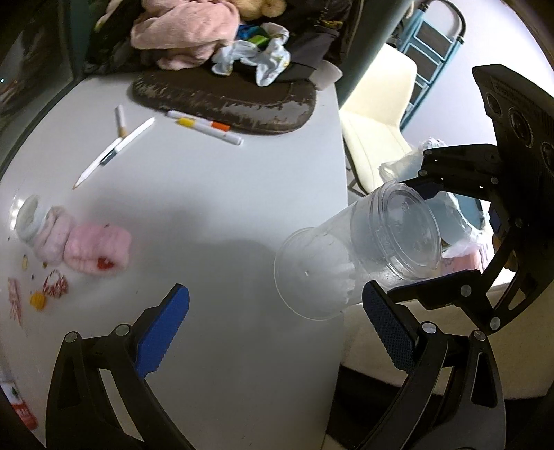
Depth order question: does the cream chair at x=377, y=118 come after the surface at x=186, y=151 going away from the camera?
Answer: yes
